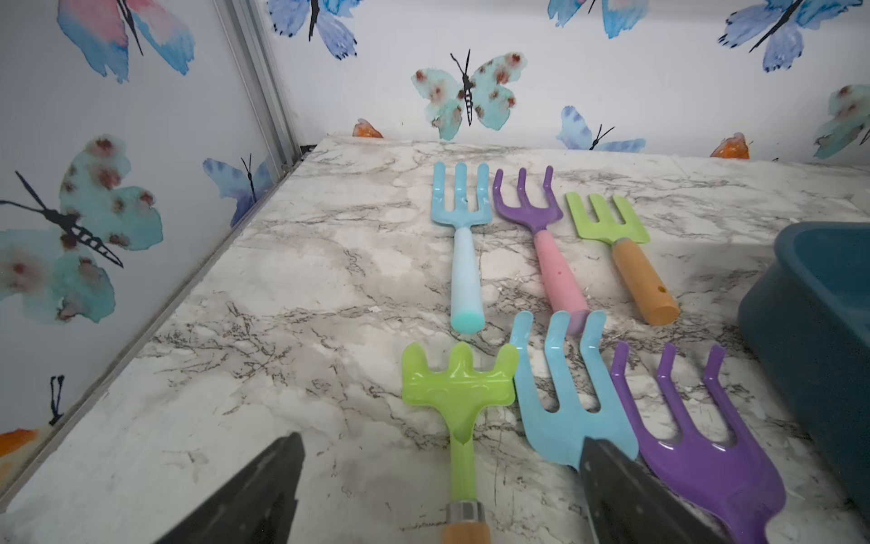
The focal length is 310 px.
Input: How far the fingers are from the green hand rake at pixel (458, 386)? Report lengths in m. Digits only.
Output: 0.098
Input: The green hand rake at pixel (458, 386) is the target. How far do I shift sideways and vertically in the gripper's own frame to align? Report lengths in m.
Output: 0.012 to the right, then 0.055 down
